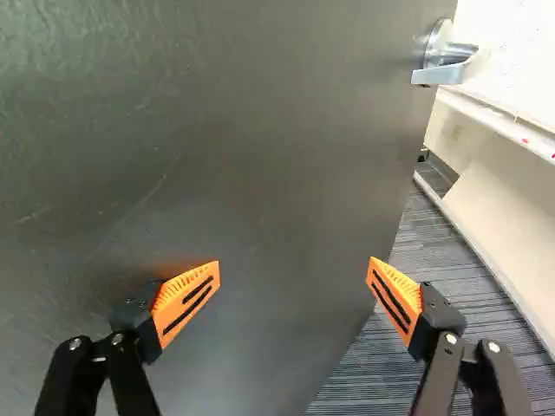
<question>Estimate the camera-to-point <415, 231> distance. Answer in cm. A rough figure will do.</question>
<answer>Approx. 128 cm.</answer>
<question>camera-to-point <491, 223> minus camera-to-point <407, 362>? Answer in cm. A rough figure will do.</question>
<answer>Approx. 20 cm.</answer>
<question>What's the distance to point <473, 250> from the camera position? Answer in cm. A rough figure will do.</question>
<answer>Approx. 105 cm.</answer>
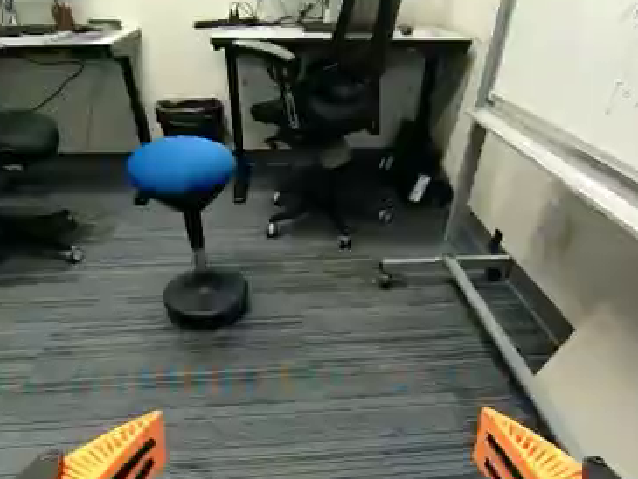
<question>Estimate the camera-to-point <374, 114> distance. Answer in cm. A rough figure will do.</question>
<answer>Approx. 203 cm.</answer>
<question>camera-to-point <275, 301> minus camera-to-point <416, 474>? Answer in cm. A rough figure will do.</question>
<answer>Approx. 64 cm.</answer>
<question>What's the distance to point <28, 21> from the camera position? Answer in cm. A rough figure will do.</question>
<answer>Approx. 240 cm.</answer>
